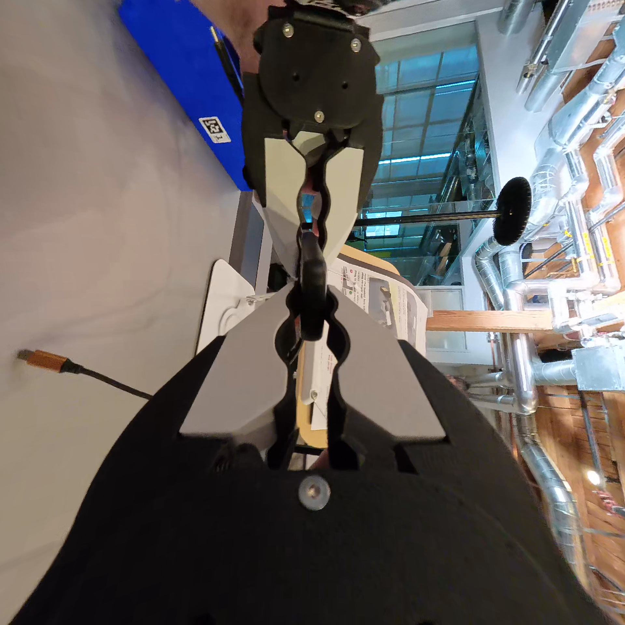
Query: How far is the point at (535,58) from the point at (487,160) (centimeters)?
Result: 121 cm
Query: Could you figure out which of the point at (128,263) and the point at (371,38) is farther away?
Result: The point at (371,38)
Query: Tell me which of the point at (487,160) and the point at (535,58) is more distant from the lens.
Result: The point at (487,160)
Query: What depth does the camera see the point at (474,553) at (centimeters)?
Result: 4 cm
